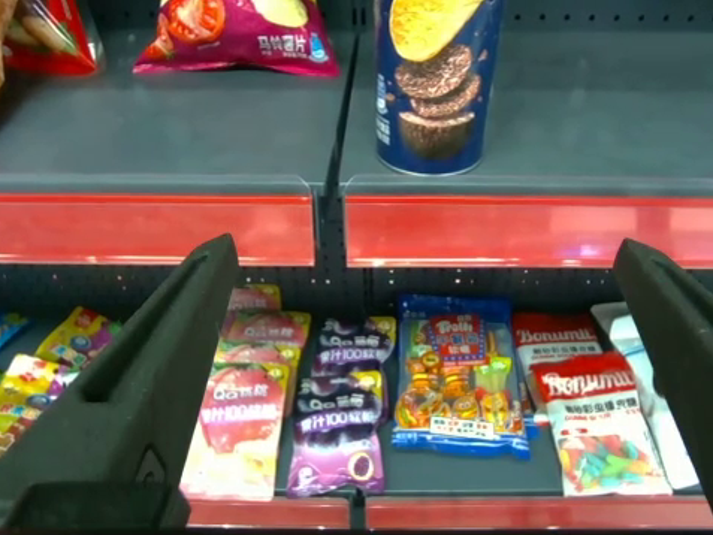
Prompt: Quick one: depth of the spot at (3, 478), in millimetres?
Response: Around 68 mm.

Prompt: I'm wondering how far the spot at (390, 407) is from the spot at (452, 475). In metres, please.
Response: ~0.11 m

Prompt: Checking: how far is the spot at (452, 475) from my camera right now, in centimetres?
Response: I'd estimate 55 cm.

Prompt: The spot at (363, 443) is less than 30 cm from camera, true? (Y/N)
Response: N.

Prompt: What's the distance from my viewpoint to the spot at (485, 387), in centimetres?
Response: Somewhere near 60 cm.

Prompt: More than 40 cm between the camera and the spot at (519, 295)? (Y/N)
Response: Y.

